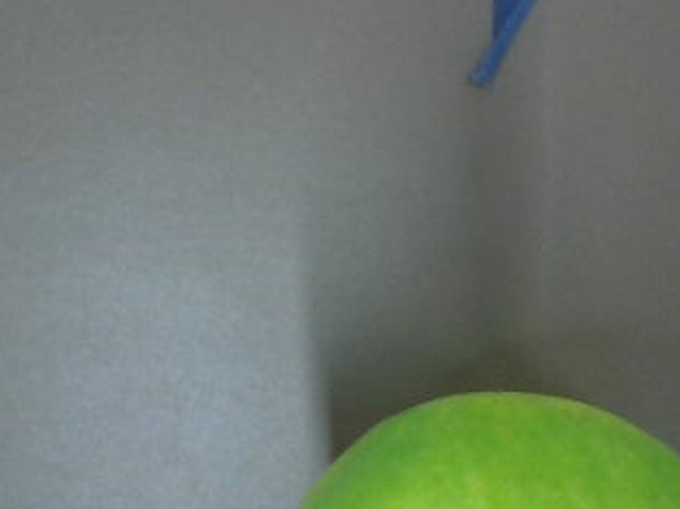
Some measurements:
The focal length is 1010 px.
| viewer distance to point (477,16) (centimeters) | 16 |
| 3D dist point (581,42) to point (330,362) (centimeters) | 7 |
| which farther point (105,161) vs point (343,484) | point (105,161) |
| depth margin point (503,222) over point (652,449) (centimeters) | 2 |
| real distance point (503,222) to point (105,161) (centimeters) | 7 |
